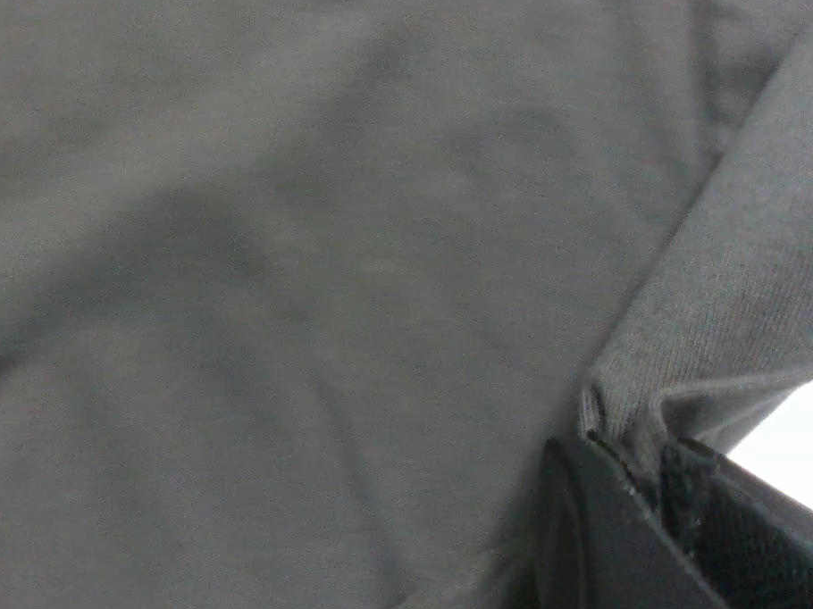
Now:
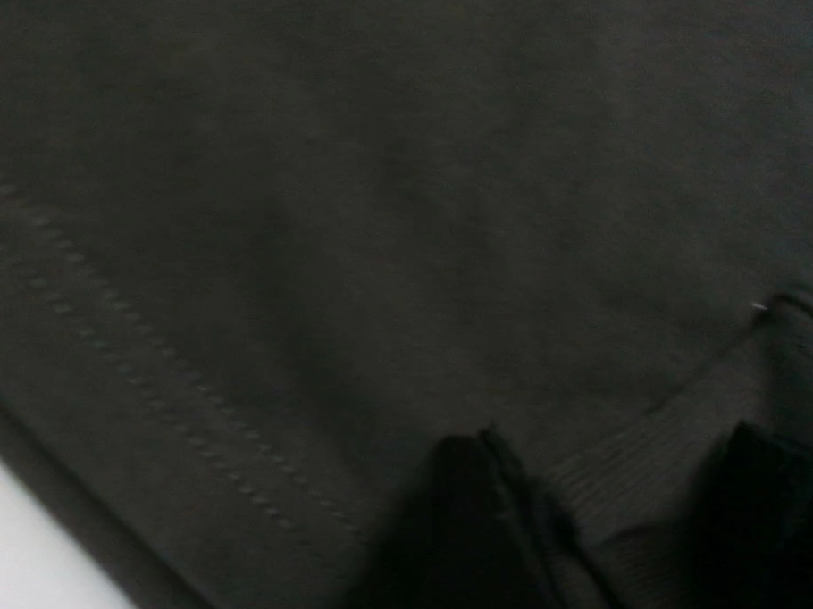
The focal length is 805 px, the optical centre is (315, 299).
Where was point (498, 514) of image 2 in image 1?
on the gripper
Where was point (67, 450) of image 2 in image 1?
out of view
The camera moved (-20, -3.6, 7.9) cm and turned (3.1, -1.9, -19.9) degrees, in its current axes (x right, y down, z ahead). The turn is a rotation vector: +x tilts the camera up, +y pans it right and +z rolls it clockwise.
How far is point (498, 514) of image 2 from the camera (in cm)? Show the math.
Match in image 1: it moves with the camera, so can't triangulate
Depth ≈ 9.3 cm
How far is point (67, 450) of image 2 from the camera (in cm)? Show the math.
Match in image 1: out of view, so can't triangulate
Depth ≈ 12.4 cm
